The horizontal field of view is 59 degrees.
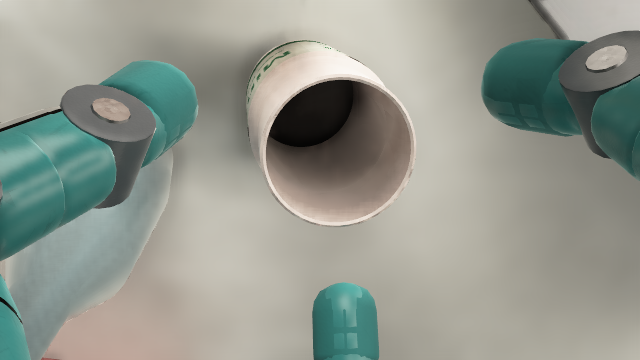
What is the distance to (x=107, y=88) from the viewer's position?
0.340 ft

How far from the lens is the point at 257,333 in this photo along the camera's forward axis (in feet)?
0.918

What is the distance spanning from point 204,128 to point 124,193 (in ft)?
0.473

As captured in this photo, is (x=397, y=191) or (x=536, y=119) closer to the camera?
(x=536, y=119)

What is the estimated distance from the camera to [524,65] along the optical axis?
0.108m

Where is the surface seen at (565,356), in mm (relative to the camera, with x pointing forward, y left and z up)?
(310, -134, -96)

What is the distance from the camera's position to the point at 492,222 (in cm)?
27.9

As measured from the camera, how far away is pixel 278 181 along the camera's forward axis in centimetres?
17.0

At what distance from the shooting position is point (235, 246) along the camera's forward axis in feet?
0.868

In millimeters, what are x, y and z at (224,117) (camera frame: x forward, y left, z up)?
(246, 41, 27)

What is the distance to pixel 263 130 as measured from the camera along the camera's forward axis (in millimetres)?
150

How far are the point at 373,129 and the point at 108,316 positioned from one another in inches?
6.14

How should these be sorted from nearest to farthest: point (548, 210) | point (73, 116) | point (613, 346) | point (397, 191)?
point (73, 116), point (397, 191), point (548, 210), point (613, 346)

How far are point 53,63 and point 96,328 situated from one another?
123 millimetres

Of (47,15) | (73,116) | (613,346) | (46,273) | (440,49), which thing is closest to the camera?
(73,116)

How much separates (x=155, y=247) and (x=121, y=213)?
0.356 feet

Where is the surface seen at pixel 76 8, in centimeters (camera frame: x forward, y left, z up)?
(22.5, 9.7, 6.8)

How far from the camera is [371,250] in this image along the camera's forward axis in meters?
0.275

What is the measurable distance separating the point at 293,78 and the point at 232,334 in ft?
0.528

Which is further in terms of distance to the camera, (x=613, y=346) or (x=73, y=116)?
(x=613, y=346)

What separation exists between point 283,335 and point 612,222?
0.577ft

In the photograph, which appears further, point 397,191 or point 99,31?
point 99,31

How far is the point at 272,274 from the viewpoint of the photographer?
0.271 m
